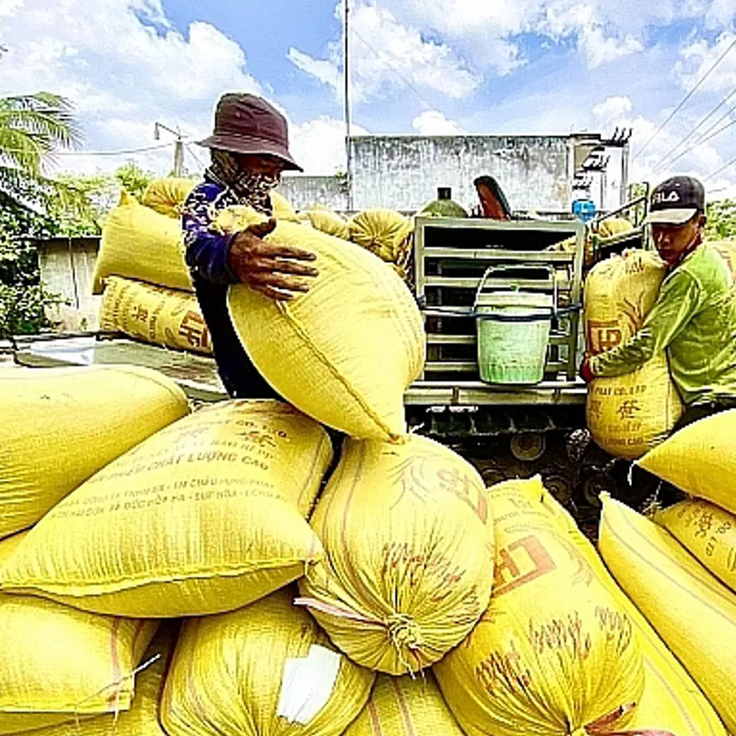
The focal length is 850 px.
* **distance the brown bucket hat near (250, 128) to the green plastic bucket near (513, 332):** 1.3m
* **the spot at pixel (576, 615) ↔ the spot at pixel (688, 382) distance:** 1.5m
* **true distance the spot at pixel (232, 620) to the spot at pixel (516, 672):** 0.7m
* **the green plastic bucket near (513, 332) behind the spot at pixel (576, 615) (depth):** 1.4m
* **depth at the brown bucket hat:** 2.5m
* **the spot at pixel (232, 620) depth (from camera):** 2.0m
